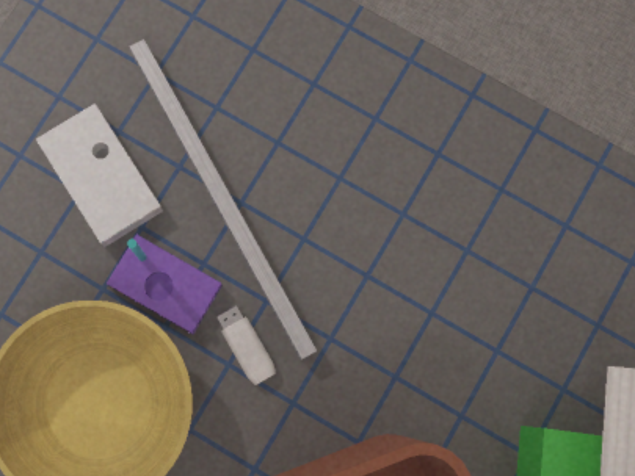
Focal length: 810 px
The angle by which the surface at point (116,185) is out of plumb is 90 degrees.
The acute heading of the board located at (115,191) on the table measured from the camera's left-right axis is 57 degrees.
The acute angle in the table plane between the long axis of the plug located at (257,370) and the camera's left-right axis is 59 degrees.
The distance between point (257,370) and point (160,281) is 8.2 centimetres.
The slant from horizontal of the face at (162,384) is 44 degrees.
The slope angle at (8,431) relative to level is 58 degrees.
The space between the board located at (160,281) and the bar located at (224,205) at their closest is 2.0 centimetres.
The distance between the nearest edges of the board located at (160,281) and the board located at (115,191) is 0.6 centimetres.
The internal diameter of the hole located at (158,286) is 1.8 centimetres.
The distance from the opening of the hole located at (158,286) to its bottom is 0.5 centimetres.
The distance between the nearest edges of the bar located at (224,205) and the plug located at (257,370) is 1.6 centimetres.
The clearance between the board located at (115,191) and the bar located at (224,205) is 3.1 centimetres.
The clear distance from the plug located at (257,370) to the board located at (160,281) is 0.8 centimetres.
